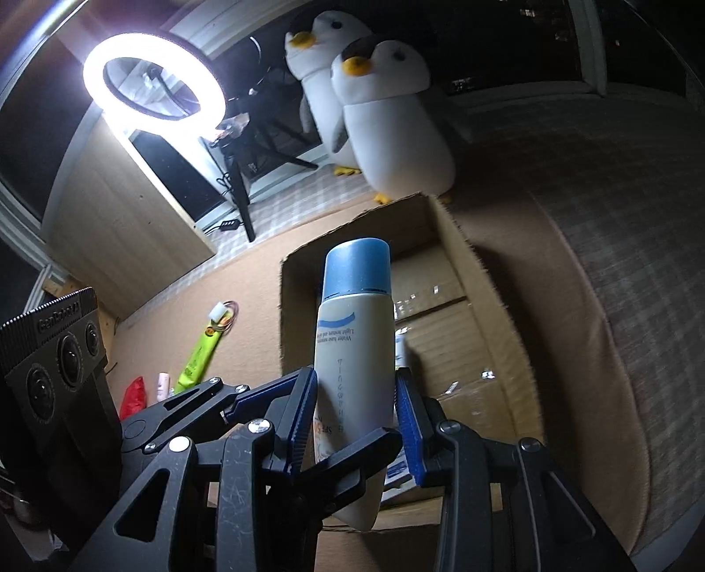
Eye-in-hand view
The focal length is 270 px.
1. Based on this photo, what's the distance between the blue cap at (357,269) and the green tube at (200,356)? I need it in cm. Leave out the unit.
34.6
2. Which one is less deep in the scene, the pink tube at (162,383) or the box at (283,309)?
box
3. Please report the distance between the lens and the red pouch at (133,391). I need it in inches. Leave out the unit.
14.6
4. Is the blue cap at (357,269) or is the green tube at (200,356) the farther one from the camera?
green tube
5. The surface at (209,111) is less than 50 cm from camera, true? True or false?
True.
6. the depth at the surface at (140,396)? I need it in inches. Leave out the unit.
14.9
